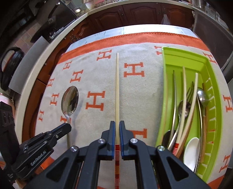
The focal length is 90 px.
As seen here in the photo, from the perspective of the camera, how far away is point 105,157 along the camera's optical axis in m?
0.064

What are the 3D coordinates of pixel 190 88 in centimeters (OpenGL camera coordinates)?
(15.0, 2.4, -13.4)

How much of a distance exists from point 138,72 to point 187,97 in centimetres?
11.9

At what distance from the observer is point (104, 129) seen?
6.43 inches

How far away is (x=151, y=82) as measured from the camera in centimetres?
16.9

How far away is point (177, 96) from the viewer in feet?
0.459

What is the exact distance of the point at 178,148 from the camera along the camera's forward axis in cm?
9.7

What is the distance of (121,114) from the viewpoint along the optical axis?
0.539ft

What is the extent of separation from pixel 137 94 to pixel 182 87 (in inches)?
3.75

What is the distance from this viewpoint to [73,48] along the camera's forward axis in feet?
1.226

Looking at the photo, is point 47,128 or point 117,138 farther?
point 47,128

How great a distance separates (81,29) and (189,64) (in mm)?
813

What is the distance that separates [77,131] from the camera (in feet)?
0.590

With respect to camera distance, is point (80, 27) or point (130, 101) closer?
point (130, 101)

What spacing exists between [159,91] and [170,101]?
0.030 meters

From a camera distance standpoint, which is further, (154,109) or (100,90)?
(100,90)

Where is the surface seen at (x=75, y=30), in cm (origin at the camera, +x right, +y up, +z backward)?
(-32.2, 55.3, -48.5)
